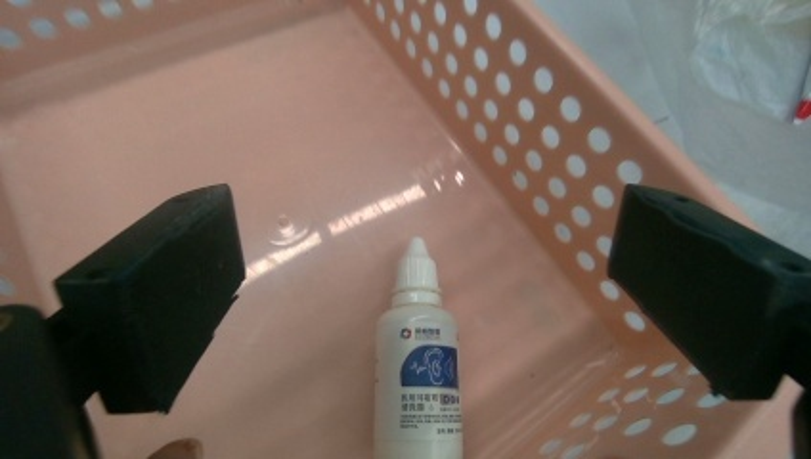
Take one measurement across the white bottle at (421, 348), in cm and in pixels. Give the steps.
Real span ≈ 2.8 cm
Opposite edges: (377, 348), (456, 348)
Span in the image = 456 − 377 = 79 px
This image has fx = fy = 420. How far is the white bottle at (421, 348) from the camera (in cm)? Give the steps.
Distance from the camera = focal length × real span ÷ span in the image = 420 × 2.8 ÷ 79 = 14.9 cm
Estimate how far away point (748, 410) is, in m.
0.09
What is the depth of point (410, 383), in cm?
14.0
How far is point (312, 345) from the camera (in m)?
0.17
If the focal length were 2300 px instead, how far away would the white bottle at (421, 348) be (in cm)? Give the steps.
Distance from the camera = focal length × real span ÷ span in the image = 2300 × 2.8 ÷ 79 = 81.5 cm
